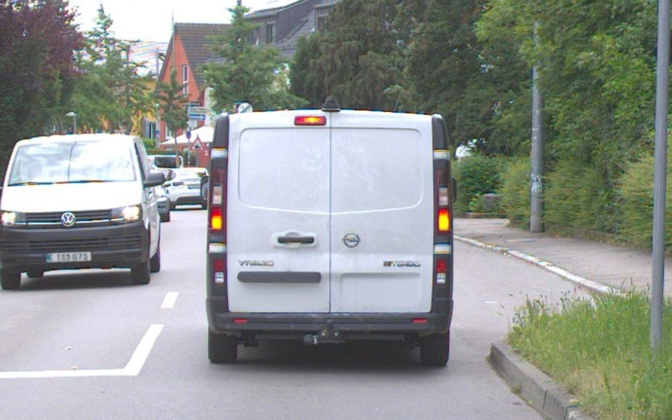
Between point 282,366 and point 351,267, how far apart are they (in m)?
1.59

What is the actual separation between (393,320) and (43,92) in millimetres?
38710

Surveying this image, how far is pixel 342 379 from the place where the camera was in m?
18.7

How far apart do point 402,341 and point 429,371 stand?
4.54ft

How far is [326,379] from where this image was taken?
18.6 metres

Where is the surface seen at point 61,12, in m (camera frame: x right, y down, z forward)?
(-6.12, -4.37, 56.62)

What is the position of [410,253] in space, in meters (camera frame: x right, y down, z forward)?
(0.54, 0.31, 18.25)

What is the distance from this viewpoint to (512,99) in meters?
73.1

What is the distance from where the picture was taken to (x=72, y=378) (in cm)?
1856

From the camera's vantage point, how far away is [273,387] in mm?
17891

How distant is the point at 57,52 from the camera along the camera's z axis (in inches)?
2222

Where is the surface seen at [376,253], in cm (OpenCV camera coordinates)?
(29, 31, 1823)

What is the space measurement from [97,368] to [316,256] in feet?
7.07

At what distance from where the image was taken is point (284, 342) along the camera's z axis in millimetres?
18378

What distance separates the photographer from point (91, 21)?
5720 cm

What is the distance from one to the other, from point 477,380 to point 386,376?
69 centimetres

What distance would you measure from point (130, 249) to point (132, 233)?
0.70 ft

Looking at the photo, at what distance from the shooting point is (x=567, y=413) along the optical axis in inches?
616
